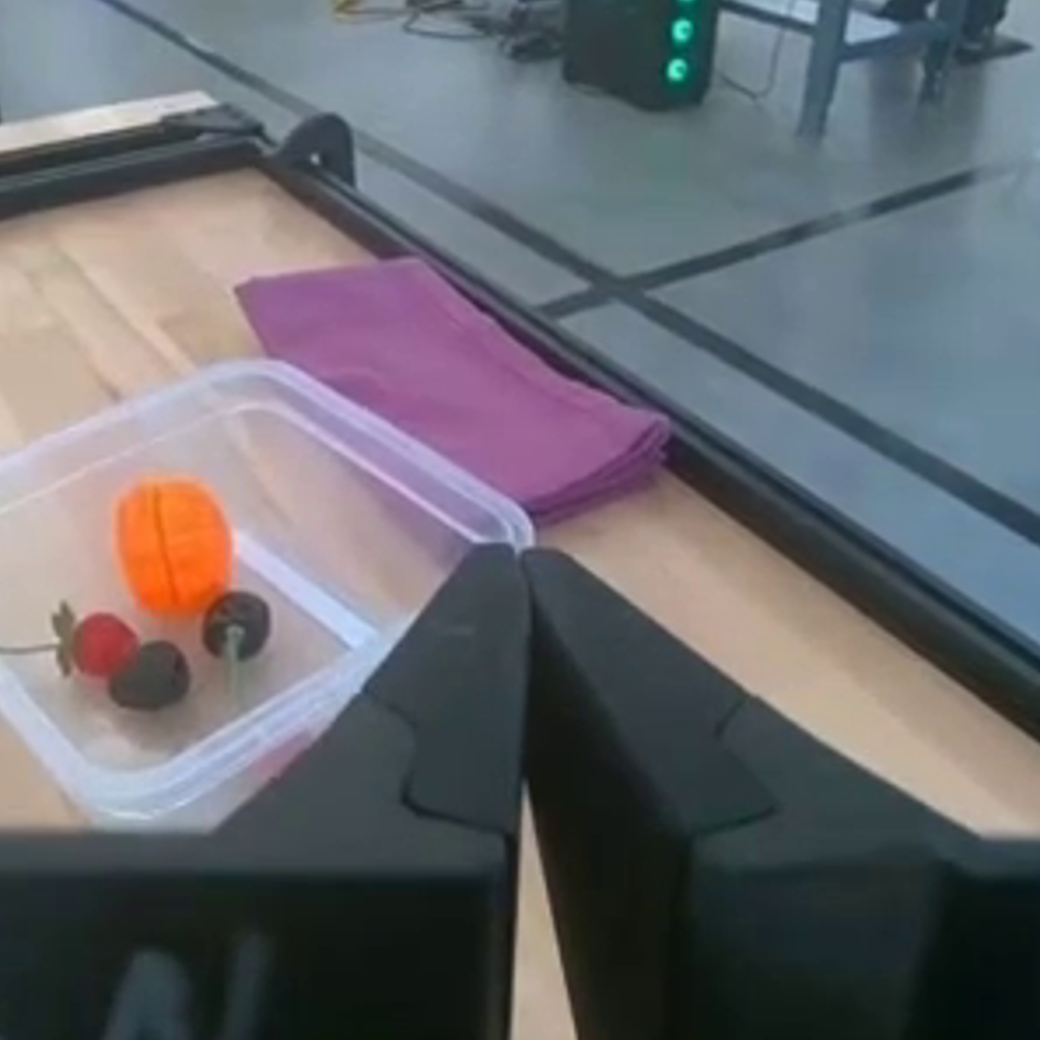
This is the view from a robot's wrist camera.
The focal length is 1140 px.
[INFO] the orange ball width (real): 1.6 in
